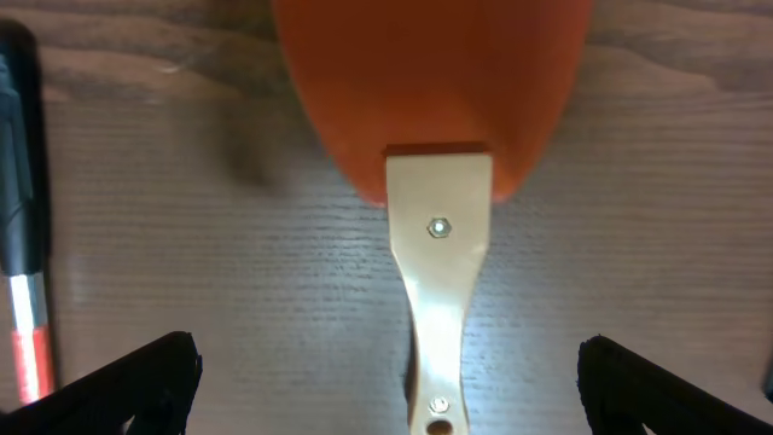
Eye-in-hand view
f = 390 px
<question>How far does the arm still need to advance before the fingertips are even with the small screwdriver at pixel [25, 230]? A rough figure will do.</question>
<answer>5 centimetres</answer>
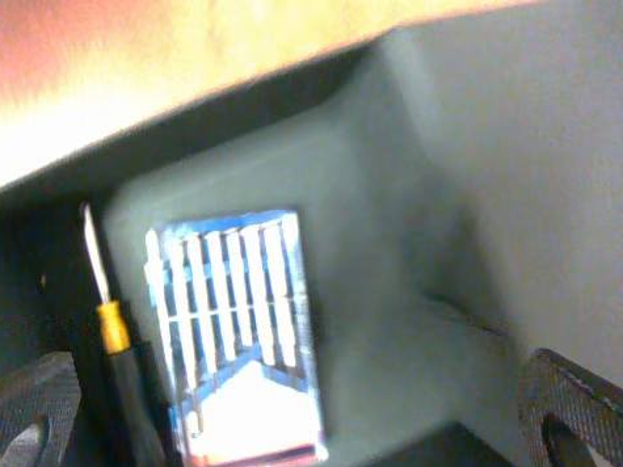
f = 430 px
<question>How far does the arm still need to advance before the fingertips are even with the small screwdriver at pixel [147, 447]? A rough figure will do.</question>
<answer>8 centimetres</answer>
